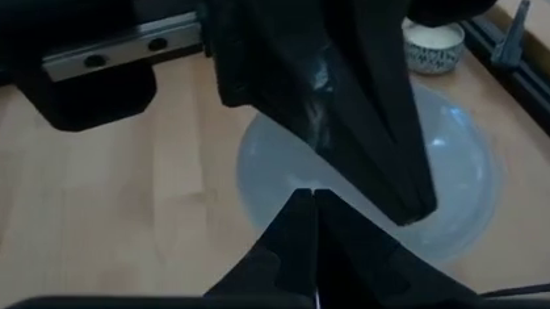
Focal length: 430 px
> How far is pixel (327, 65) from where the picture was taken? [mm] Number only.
121
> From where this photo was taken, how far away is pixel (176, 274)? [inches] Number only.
12.4
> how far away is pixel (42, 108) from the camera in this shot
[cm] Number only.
14.6
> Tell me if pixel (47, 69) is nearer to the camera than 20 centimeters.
Yes
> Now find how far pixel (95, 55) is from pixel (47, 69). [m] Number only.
0.015
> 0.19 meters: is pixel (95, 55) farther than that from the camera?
No
